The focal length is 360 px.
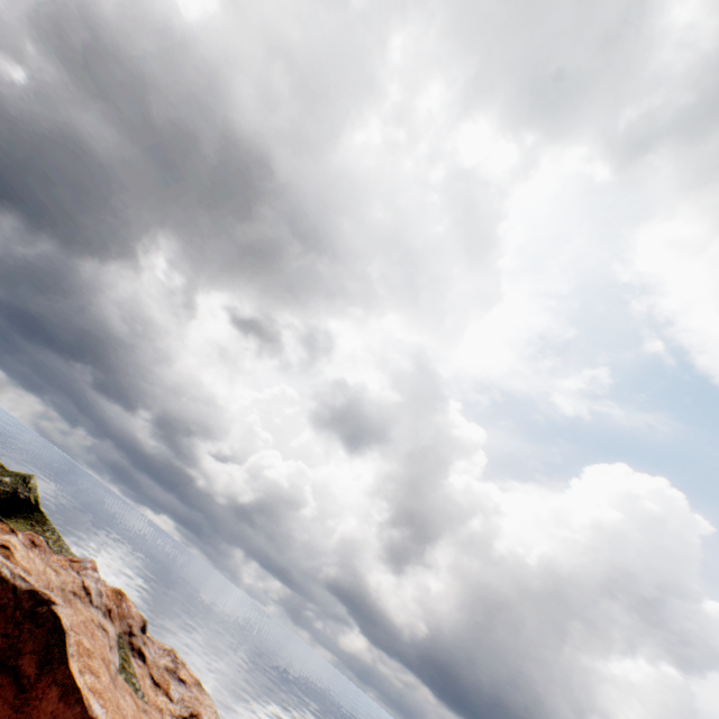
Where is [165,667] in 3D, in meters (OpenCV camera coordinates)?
(-21.66, 34.47, 40.19)

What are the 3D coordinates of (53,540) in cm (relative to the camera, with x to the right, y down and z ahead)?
(-3412, 2022, 4006)

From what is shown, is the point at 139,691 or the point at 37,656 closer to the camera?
the point at 37,656

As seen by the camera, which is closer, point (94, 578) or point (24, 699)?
point (24, 699)

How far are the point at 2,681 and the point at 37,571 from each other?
9098 millimetres

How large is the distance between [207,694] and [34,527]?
1120 inches

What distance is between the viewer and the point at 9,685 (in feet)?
70.9

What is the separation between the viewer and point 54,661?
22953 millimetres

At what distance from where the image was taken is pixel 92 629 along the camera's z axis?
31.3 metres

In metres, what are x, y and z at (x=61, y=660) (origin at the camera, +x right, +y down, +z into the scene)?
(-19.17, 19.32, 23.11)

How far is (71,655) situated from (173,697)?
73.6 ft

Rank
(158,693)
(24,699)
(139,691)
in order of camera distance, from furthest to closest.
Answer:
(158,693) → (139,691) → (24,699)

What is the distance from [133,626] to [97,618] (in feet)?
24.2

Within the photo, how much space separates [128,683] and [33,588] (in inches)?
686

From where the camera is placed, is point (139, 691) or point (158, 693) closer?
point (139, 691)

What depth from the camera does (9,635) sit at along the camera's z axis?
2298 cm

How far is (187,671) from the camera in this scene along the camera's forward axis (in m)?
43.2

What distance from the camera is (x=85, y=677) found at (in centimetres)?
2494

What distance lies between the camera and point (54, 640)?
23.4 metres

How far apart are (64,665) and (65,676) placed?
626mm

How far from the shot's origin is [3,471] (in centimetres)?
4375

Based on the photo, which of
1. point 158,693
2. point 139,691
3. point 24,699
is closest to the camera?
point 24,699

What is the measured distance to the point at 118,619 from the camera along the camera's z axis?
3738cm
